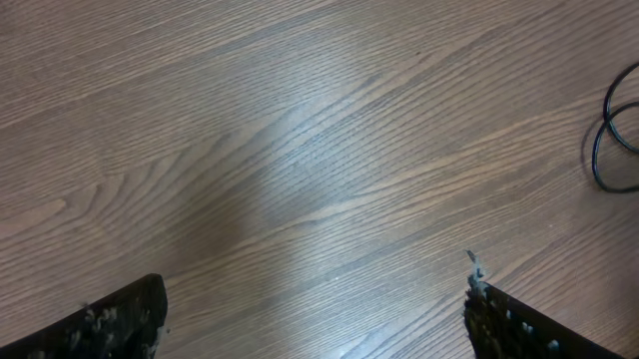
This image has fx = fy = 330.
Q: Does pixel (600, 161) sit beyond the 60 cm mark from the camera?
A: no
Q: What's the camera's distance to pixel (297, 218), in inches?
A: 14.8 in, roughly.
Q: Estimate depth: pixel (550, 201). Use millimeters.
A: 417 mm, roughly.
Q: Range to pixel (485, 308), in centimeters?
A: 8.5 cm from the camera.
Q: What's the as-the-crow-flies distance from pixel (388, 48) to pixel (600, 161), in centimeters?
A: Approximately 32.1 cm.
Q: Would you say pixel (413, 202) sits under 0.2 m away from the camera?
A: no
